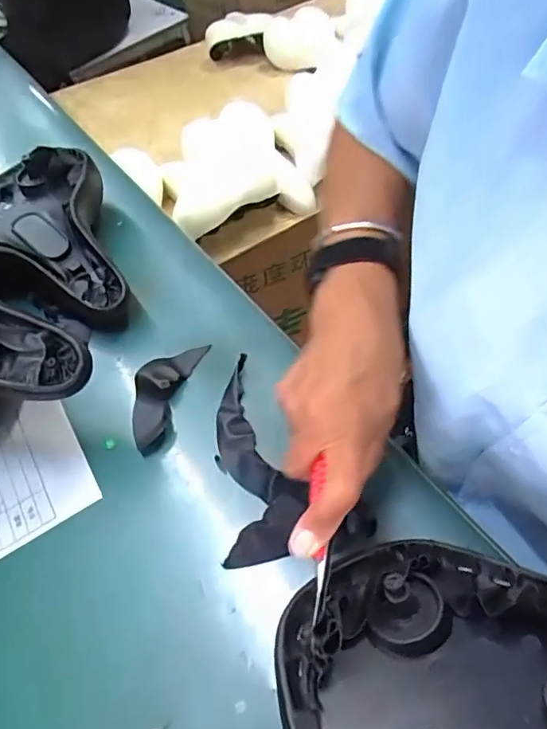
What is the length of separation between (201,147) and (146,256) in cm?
38.2

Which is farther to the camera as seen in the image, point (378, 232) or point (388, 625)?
point (378, 232)

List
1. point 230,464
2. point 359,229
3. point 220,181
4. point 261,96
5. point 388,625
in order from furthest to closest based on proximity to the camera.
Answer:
point 261,96 > point 220,181 > point 230,464 > point 359,229 > point 388,625

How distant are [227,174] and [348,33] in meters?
0.521

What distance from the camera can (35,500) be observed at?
1.299 feet

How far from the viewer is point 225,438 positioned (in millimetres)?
402

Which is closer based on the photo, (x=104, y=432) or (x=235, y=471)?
(x=235, y=471)

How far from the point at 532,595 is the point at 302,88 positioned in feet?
3.041

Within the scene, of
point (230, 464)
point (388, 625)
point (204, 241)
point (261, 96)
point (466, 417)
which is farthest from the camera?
point (261, 96)

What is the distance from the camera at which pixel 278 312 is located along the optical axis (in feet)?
3.373

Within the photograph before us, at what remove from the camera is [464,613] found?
0.886 feet

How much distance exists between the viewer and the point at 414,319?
302 millimetres

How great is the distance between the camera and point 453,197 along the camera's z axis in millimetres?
256

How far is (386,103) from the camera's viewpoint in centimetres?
34.7

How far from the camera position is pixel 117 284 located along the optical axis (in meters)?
0.480

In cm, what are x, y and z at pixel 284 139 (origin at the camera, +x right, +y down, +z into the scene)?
(1.9, -38.7, 90.1)

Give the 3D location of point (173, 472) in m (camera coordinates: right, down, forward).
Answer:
(-0.078, 0.085, 0.410)

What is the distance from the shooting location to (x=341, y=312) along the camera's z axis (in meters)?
0.323

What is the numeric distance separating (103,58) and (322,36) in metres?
0.574

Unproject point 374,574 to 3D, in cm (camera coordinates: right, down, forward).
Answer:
(5.6, 11.7, 29.1)

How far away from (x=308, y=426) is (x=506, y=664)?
0.147 meters

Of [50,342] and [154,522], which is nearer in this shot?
[50,342]

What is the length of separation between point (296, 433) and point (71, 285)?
27.8 cm
